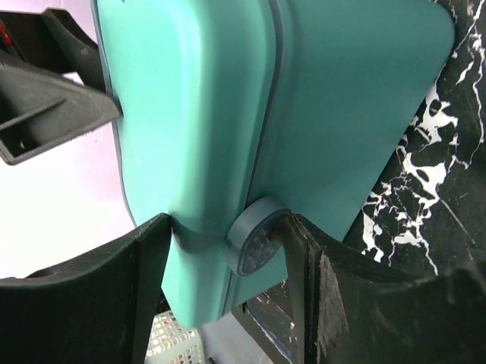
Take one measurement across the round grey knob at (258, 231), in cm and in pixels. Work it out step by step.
Physical span ~ 4.0 cm
Opposite edges: (231, 268), (281, 203)
Apparent span = sqrt((281 - 231)**2 + (268 - 203)**2) = 82 px
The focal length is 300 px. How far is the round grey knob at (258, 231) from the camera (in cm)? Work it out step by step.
Distance from the camera = focal length * physical span / apparent span = 300 * 4.0 / 82 = 14.6 cm
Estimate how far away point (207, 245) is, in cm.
14.2
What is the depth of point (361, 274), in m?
0.070
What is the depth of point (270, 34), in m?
0.101
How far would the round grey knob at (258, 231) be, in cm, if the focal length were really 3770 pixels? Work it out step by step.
Distance from the camera = focal length * physical span / apparent span = 3770 * 4.0 / 82 = 183.9 cm
